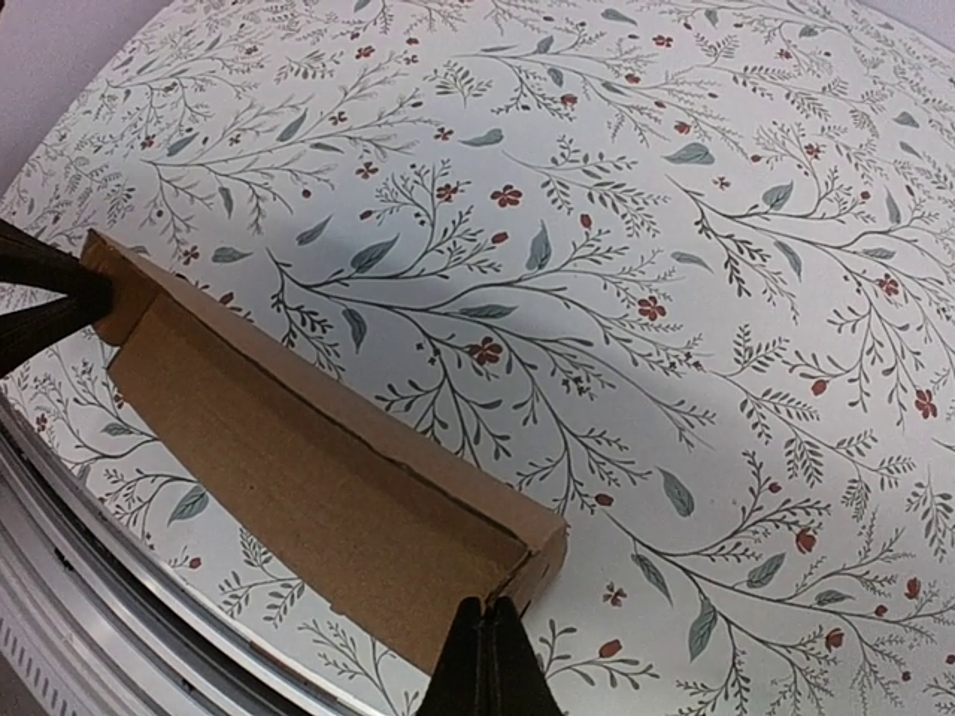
**Question:** How far to go forward till I'm level with the cardboard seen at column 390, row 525 (centimetres)? Round it. Digits only.
**Answer:** 4

**Question:** Is the cardboard left or right of the robot hand?
**Answer:** left

